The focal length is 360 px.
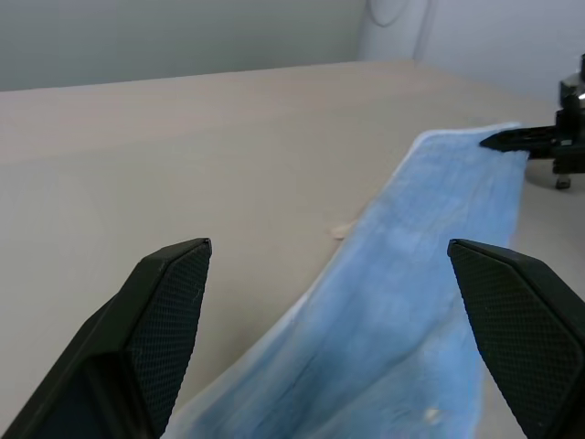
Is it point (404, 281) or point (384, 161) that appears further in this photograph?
point (384, 161)

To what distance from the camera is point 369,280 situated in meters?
0.231

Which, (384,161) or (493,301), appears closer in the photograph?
(493,301)

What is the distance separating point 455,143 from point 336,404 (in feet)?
1.159

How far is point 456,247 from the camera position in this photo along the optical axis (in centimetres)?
10.1

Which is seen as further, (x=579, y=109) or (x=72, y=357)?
(x=579, y=109)

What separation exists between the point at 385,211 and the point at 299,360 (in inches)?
6.05

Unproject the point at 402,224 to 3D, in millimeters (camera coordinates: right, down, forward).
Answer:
(86, 3, 282)

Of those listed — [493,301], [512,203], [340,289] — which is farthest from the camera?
[512,203]

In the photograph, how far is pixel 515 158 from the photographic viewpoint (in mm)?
389

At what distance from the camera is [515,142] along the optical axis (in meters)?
0.382

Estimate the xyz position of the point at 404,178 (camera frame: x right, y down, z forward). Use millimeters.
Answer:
(107, -40, 344)

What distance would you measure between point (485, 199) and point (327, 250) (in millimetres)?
167

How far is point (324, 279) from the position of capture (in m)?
0.230

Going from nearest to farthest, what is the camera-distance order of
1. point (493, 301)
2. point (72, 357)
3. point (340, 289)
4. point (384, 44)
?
1. point (72, 357)
2. point (493, 301)
3. point (340, 289)
4. point (384, 44)

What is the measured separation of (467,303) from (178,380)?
0.074 meters

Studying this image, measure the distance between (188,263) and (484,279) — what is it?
71 millimetres

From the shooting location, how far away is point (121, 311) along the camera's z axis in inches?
2.50

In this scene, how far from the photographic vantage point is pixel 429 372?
17.7 centimetres

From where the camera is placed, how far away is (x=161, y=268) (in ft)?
0.244

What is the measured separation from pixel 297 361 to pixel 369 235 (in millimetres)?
117

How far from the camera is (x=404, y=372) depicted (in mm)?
179

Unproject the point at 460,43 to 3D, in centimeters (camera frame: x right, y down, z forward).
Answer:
(38.5, -40.9, 81.9)
